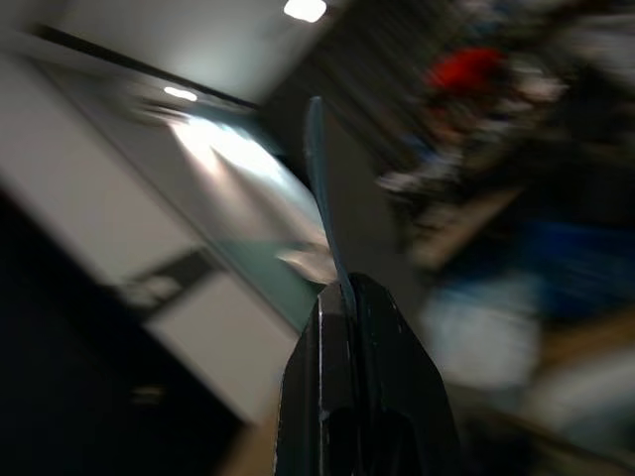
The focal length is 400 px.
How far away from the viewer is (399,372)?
68mm

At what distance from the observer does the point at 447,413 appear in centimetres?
6.7

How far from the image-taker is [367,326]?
0.078 m

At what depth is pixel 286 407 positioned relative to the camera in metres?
0.071

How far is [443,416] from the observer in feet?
0.216

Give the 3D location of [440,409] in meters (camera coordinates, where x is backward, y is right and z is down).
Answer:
(-0.066, 0.020, 0.029)

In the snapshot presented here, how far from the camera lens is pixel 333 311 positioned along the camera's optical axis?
0.086 m

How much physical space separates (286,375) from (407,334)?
25mm

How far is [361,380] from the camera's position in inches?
2.71

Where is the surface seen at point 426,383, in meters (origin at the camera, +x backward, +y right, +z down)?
(-0.070, 0.019, 0.026)

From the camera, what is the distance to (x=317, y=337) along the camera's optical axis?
0.078 meters
